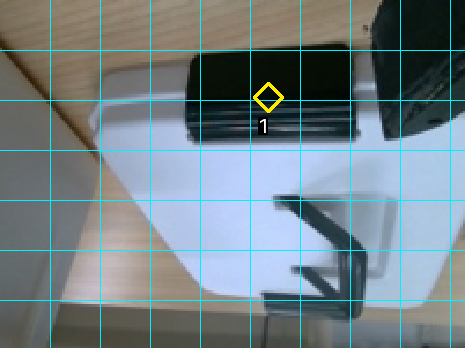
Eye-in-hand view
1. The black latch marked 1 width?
Approx. 37 mm.
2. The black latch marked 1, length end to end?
Approx. 64 mm.
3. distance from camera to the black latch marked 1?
Approx. 169 mm.
